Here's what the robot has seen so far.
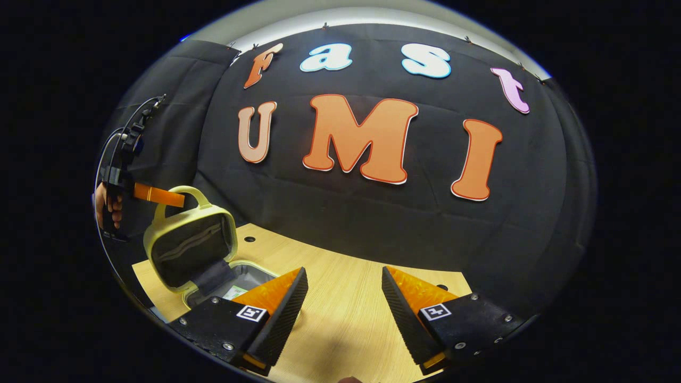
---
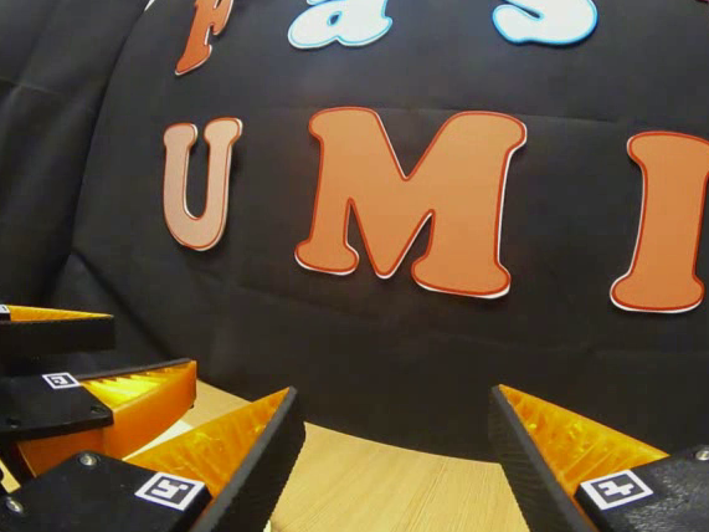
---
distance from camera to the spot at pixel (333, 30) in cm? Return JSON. {"result_cm": 65.2}
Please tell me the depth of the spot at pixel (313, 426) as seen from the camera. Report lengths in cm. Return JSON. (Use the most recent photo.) {"result_cm": 77.2}
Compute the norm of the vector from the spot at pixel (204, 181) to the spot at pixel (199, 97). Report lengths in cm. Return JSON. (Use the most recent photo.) {"result_cm": 24.2}
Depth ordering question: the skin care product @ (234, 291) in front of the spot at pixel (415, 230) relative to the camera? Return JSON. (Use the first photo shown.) {"result": true}
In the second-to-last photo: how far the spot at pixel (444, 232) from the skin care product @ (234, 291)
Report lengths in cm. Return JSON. {"result_cm": 72.9}
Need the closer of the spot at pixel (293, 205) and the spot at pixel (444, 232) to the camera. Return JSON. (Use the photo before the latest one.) {"result": "spot at pixel (444, 232)"}
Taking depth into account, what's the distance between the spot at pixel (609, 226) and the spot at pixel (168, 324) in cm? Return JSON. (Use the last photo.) {"result_cm": 94.2}
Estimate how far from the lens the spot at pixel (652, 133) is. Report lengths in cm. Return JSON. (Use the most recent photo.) {"result_cm": 43.3}
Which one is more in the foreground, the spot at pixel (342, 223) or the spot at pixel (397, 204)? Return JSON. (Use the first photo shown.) {"result": "spot at pixel (397, 204)"}
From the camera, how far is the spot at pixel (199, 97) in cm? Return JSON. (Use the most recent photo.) {"result_cm": 81.2}
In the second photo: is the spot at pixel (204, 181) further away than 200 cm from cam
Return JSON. {"result": false}
